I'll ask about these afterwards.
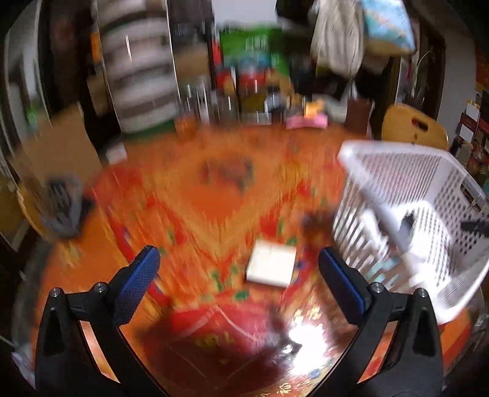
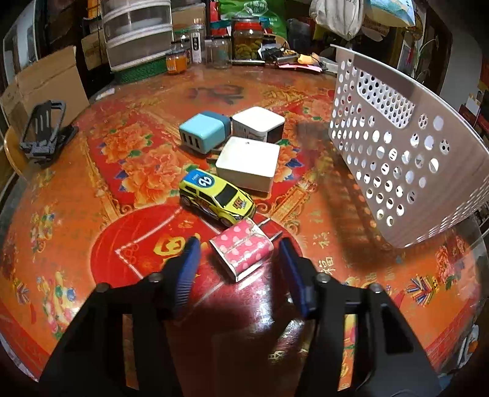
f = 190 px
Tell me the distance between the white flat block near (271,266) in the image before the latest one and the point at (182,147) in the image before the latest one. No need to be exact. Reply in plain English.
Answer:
approx 40 cm
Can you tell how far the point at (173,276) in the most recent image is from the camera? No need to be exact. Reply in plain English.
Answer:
The camera is 8 cm from the point at (173,276) in the most recent image.
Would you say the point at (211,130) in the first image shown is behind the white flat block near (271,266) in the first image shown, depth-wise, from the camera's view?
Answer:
yep
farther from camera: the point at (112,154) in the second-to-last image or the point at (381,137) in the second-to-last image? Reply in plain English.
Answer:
That would be the point at (381,137) in the second-to-last image.
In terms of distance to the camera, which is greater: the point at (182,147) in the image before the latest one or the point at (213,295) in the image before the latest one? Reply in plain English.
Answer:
The point at (182,147) in the image before the latest one is more distant.
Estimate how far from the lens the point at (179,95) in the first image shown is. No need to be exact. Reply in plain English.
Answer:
Estimated at 59 cm.
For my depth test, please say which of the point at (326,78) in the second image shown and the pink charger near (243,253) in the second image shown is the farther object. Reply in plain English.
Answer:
The point at (326,78) in the second image shown is farther.
